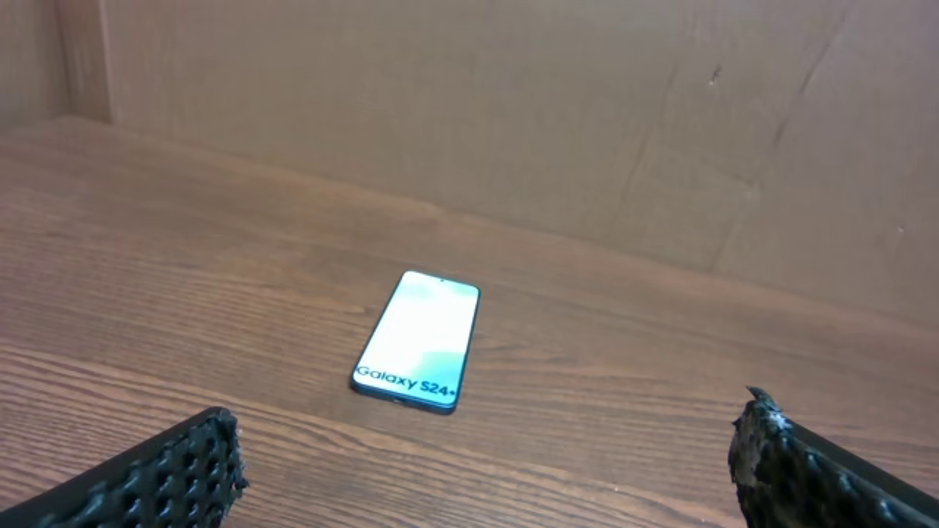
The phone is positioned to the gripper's left.
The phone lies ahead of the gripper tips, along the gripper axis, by 8 inches.
